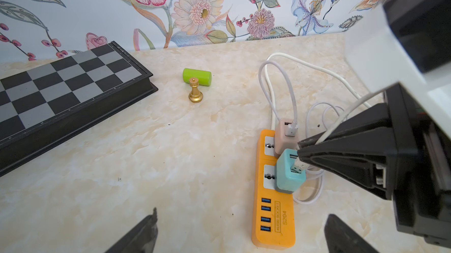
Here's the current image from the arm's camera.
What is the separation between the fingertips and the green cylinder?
approx 32.5 cm
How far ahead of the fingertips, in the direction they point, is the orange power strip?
7.9 cm forward.
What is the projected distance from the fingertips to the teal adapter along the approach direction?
Approximately 9.2 cm.
